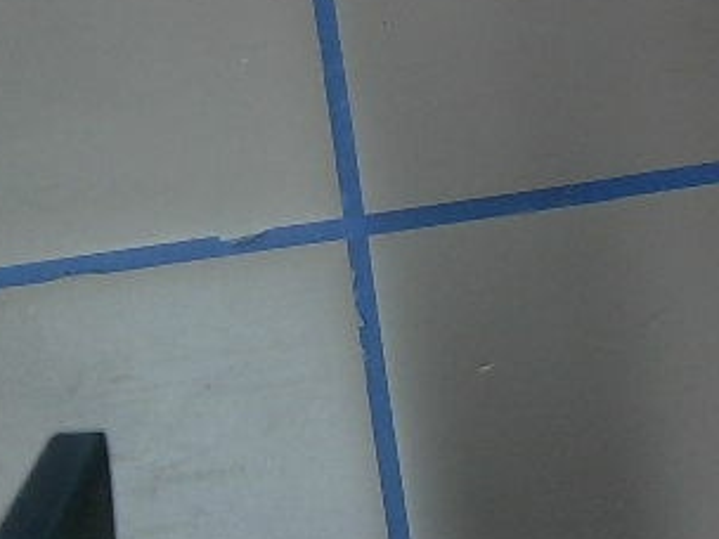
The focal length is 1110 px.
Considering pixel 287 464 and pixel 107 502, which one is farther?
pixel 287 464

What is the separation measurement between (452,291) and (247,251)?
0.319 ft

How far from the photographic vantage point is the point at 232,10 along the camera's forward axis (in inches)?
19.92

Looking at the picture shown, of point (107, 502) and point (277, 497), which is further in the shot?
point (277, 497)

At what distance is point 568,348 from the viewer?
1.687 ft

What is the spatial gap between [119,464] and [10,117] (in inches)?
6.70

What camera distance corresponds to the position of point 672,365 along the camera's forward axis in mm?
513

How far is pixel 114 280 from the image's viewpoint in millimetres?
518

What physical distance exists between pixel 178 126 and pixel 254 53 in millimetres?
49

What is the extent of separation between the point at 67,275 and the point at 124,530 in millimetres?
122

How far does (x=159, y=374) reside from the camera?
521mm

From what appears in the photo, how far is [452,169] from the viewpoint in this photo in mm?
509

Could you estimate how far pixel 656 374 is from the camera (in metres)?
0.514

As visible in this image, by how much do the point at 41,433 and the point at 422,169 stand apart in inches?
8.54

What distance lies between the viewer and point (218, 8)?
50.6 centimetres

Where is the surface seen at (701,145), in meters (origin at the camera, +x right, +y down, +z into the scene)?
(0.157, -0.057, 0.504)

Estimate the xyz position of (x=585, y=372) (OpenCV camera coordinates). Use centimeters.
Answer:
(10.4, 4.7, 51.5)

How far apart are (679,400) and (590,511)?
0.066m

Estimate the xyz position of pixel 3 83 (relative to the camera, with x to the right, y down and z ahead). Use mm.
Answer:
(-166, -87, 512)

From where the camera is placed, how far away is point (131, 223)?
1.693 ft
